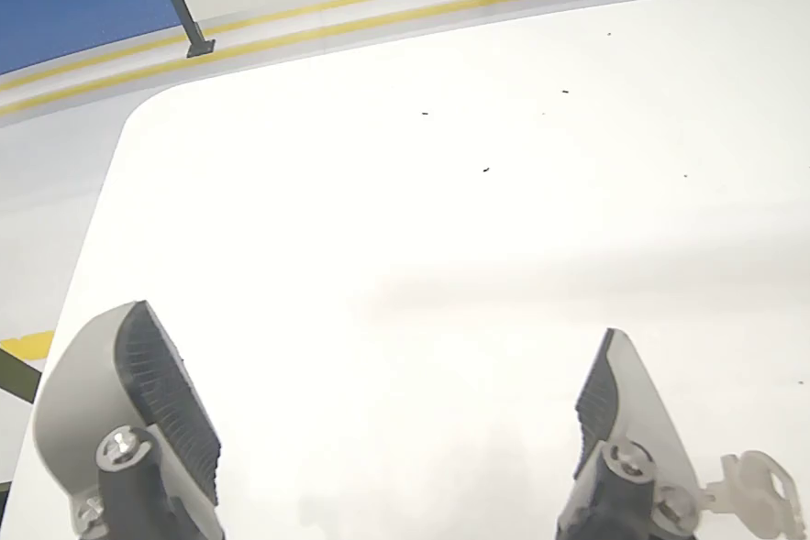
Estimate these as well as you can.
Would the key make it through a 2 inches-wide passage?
yes
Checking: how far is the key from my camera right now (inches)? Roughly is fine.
about 6 inches
